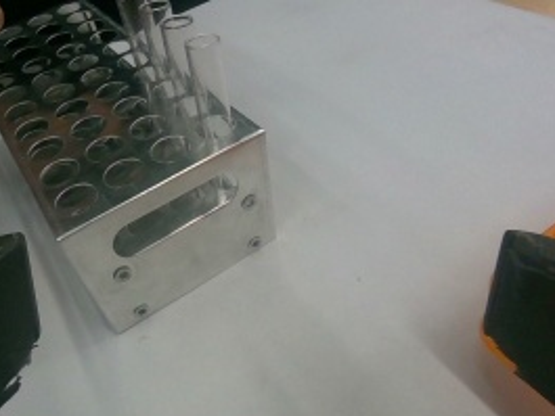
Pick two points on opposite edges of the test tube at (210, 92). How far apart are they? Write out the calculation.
Real size ≈ 4.5 cm
Endpoints: (201, 34), (219, 143)
Size in the image = √((219 − 201)² + (143 − 34)²) = 110 px
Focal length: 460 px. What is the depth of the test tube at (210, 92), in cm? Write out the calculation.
Distance from the camera = focal length × real size / size in the image = 460 × 4.5 / 110 = 18.8 cm
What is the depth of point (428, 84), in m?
0.326
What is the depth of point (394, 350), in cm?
20.4
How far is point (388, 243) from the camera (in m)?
0.243
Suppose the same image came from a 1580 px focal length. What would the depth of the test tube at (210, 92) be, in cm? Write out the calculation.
Distance from the camera = focal length × real size / size in the image = 1580 × 4.5 / 110 = 64.6 cm
